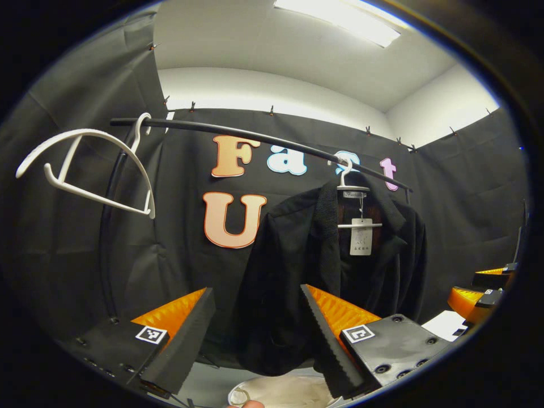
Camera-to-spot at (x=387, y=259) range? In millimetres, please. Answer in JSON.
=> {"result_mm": 308}
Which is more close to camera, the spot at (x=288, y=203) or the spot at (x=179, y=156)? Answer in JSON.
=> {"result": "spot at (x=288, y=203)"}
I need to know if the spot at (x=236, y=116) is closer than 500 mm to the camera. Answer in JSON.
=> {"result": false}
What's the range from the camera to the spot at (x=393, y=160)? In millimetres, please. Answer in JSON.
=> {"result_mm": 1261}
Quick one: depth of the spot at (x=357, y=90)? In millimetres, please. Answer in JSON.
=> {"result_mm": 1830}
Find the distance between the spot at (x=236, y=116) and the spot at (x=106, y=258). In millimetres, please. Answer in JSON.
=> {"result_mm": 1198}
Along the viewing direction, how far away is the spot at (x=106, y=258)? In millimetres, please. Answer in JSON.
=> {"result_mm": 169}
